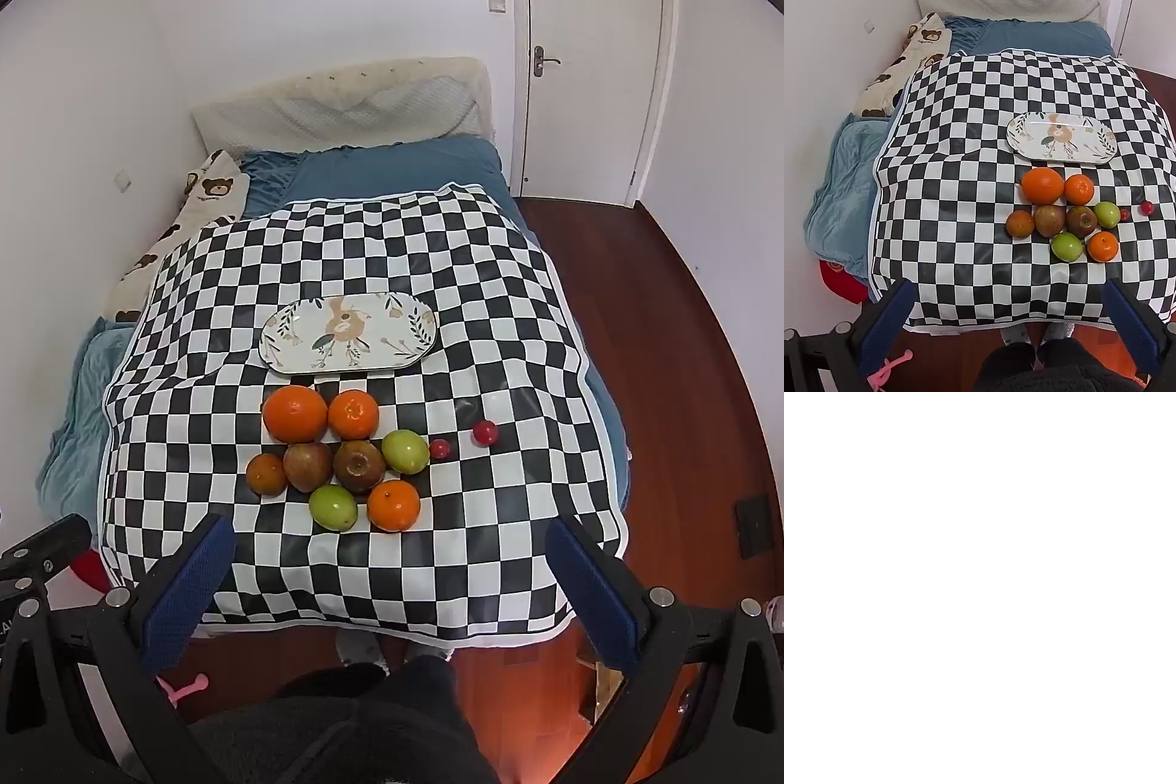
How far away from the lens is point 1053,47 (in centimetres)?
124.4

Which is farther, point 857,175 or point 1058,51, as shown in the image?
point 1058,51

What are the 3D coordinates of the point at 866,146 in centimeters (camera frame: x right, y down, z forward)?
(-54.2, -23.9, 97.4)

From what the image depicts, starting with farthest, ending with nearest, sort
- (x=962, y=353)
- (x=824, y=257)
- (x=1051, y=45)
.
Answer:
(x=1051, y=45)
(x=962, y=353)
(x=824, y=257)

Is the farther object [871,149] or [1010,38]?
[1010,38]

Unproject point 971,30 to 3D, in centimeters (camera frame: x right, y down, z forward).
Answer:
(-10.4, -127.1, 142.4)

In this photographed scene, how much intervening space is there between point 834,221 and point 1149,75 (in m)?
2.865

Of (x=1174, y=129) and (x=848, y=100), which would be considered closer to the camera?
(x=848, y=100)

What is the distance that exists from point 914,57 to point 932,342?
174.4cm

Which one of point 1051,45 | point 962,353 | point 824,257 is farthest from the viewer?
point 1051,45

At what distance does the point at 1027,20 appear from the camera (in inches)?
57.56

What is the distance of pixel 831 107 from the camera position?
855mm

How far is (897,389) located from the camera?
0.963 meters

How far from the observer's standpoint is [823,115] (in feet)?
2.663

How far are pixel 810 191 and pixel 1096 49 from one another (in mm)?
1861

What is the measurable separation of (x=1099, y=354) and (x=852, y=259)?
1.293 meters

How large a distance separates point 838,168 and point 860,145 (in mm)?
152

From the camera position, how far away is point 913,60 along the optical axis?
1.245m

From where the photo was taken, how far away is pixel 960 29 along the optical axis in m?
1.436

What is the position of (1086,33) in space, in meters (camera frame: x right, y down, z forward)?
(0.755, -1.270, 1.279)

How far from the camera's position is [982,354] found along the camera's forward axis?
3.311 ft

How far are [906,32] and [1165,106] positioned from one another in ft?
7.388

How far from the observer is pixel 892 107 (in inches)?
42.14
